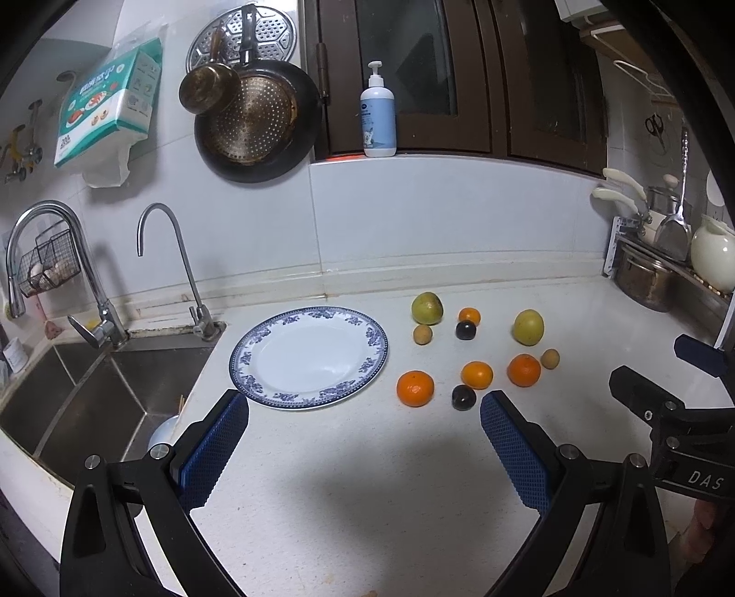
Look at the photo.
From the camera's point of view, is point <319, 434> or point <390, 256> farther away? Tell me briefly. The farther one is point <390, 256>.
When you look at this picture and think about how far things are from the camera, which would you say is nearer, point <477, 89> or point <322, 530>? Tell me briefly. It looks like point <322, 530> is nearer.
Give me the range from the camera to point <262, 226>. Roughly is fine. Tell me briefly. Looks like 475 millimeters.
Camera distance of point <254, 433>? Roughly is fine. Tell me briefly. It's about 268 millimeters away.
the depth at point <558, 287>? Roughly is fine. Tell me briefly. It's roughly 507 millimeters from the lens.
